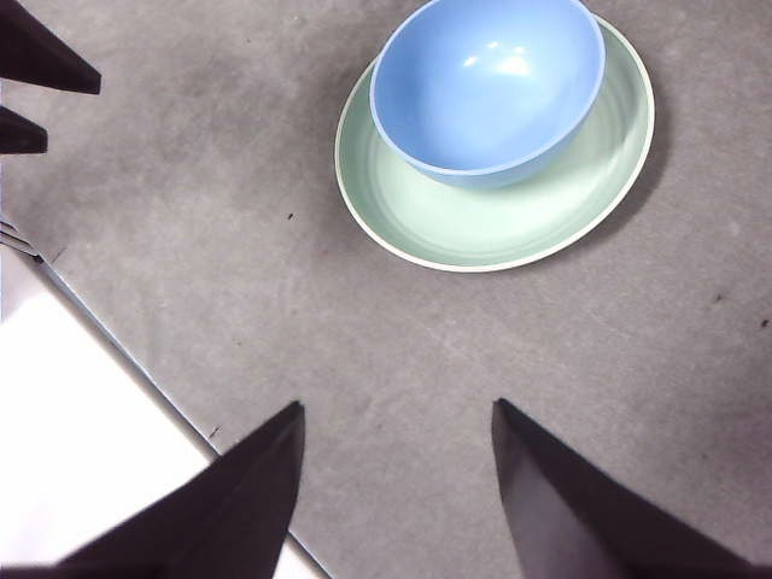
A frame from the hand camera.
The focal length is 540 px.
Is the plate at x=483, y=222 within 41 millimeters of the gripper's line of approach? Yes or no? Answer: no
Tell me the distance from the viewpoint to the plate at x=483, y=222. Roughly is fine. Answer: 345 millimeters
